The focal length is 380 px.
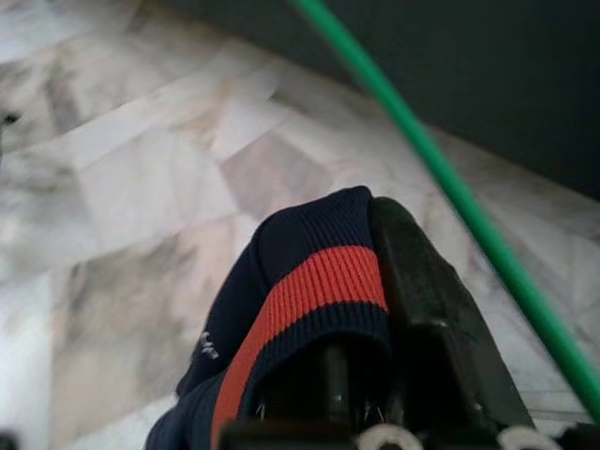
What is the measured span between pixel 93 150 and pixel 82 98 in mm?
181

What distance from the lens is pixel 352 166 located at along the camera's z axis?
1022 millimetres

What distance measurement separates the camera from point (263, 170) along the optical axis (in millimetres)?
959

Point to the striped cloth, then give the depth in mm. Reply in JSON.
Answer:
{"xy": [309, 290], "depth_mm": 61}

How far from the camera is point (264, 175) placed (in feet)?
3.112

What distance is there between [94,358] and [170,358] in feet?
0.421

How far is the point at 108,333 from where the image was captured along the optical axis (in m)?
0.687

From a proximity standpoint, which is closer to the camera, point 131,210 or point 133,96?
point 131,210

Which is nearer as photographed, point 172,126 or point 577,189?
point 577,189

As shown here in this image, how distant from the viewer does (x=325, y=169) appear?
99.8 centimetres

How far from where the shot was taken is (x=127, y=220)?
82.6 cm

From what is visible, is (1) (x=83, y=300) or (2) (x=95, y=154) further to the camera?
(2) (x=95, y=154)

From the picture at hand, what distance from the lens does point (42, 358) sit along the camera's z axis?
645 mm

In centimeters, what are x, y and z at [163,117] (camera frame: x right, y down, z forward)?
(-36.5, -27.1, 100.2)

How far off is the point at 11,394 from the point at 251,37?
0.831m

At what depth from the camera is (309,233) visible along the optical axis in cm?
7.1

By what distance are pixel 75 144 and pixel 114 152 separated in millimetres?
94

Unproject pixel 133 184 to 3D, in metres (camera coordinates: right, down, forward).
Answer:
(-0.390, -0.082, 0.879)
